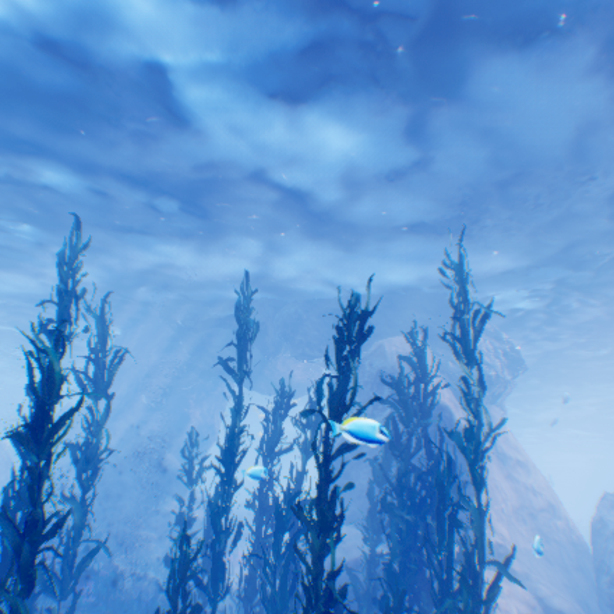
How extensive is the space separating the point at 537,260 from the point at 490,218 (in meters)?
3.31

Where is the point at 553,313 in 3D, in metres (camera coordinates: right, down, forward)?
(10.40, 0.44, 20.29)

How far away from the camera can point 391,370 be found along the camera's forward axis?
50.3 ft

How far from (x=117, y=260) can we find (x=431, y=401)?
14.8 metres

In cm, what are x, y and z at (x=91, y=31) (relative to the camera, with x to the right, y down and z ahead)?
(-439, -549, 941)

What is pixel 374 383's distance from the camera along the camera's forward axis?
15.8 metres

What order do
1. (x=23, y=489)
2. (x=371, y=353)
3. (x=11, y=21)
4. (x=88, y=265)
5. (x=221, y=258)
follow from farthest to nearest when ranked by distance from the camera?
(x=88, y=265)
(x=221, y=258)
(x=371, y=353)
(x=11, y=21)
(x=23, y=489)

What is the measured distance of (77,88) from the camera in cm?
1069

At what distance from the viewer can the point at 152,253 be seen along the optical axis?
58.5 ft

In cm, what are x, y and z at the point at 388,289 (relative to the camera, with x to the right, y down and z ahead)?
(332, -60, 1932)

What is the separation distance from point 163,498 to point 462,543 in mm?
20019

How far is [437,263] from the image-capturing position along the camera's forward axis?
17.0 meters

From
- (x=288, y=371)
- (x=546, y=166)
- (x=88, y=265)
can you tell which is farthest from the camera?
(x=288, y=371)

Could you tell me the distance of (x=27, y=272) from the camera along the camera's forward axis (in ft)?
67.3

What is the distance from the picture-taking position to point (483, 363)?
18545 millimetres

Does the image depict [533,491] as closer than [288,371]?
Yes

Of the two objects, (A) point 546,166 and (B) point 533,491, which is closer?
(A) point 546,166

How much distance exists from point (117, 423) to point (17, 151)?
710 inches

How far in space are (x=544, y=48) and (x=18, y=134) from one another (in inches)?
493

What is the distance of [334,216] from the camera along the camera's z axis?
48.5 feet

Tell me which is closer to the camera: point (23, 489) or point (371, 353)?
point (23, 489)

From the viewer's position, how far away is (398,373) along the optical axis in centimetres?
884

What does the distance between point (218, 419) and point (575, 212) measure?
74.8 feet
